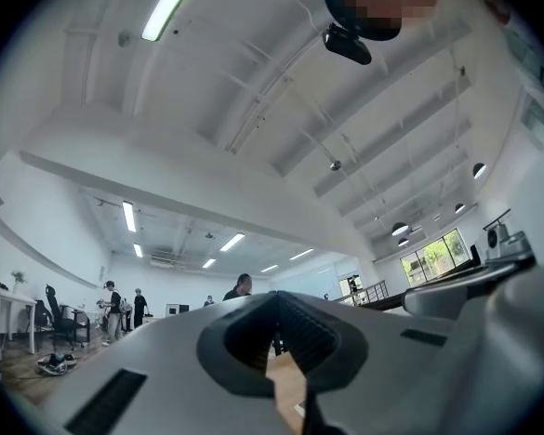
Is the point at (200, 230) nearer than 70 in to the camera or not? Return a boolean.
false

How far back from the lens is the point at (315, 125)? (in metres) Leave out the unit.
2.152

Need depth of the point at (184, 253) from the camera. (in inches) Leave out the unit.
199.3

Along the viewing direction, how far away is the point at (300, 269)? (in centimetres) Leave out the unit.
582.2

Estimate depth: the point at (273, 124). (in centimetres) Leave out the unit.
204.5

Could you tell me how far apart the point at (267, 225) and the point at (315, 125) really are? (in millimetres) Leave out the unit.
1920

